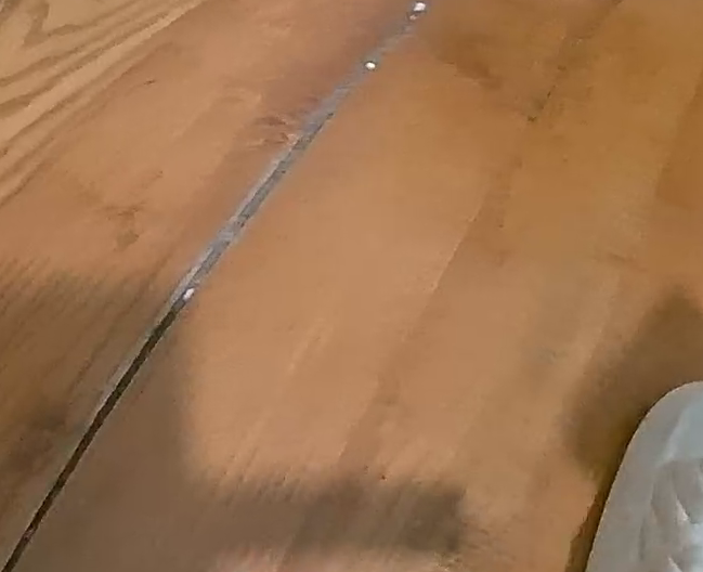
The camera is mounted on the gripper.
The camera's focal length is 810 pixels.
**Question:** is point (531, 41) more distant from the lens than point (536, 299)
(Y/N)
**Answer:** Y

**Question:** Roughly how far is point (684, 37) from point (531, 41) in the actual scene?
**Answer:** About 11.1 cm apart.

**Question:** What is the distance between the camera and point (614, 514)?
**Answer:** Roughly 25.3 cm.

**Question:** I'd like to know which is nearer the camera: point (133, 246) or point (599, 324).
**Answer:** The nearer one is point (133, 246).

**Question:** Give me the range from the camera to point (684, 37).
**Answer:** It's 40.2 cm away.

